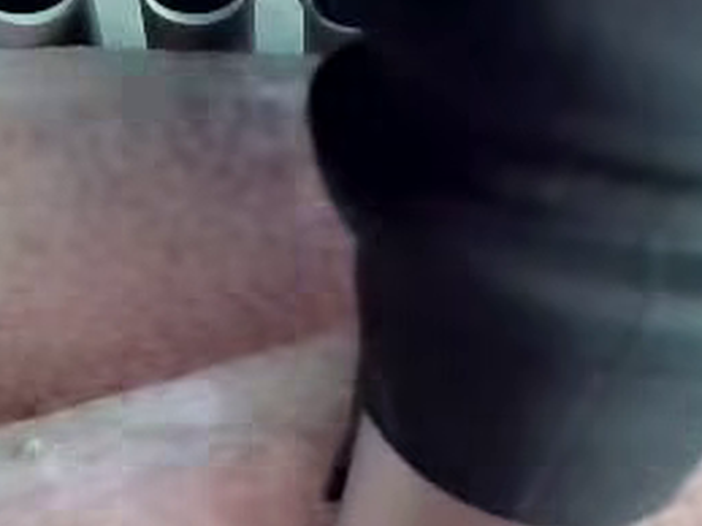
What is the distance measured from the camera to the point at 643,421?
71mm

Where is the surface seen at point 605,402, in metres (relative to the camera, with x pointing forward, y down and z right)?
(0.068, 0.012, 0.021)

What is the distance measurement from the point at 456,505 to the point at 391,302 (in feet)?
0.074

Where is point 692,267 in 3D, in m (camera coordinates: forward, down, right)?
(0.062, 0.000, 0.025)

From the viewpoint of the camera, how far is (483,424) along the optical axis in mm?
70

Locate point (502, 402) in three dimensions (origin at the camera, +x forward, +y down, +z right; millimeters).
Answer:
(68, 12, 12)

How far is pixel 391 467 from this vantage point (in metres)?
0.076

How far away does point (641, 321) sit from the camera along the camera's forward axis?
0.063m

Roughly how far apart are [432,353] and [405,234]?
1.1 cm

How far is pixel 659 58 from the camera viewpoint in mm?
55

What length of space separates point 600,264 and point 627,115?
0.036 ft

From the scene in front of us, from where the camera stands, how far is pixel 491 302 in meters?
0.062

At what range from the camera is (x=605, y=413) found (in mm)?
69

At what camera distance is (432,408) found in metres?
0.072

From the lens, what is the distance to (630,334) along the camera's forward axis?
6.3cm
